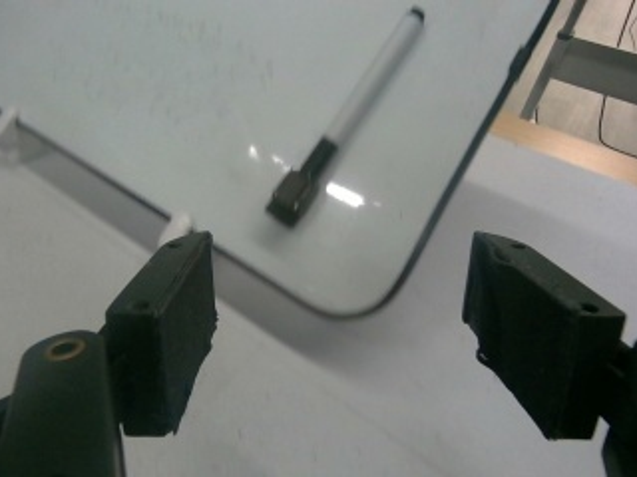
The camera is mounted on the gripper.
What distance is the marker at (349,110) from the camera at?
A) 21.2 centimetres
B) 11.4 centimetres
A
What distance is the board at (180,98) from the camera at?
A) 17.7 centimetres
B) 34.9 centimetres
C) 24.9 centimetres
C
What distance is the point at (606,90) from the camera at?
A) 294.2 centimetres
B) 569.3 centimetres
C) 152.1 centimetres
C
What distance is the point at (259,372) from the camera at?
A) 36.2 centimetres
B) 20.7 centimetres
B
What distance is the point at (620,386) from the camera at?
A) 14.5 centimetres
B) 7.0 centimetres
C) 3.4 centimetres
B
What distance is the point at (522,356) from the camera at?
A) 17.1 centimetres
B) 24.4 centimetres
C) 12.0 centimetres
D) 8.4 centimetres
D
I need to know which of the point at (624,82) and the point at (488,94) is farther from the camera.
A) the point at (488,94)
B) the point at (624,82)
B
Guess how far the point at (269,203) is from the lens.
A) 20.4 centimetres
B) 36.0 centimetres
A
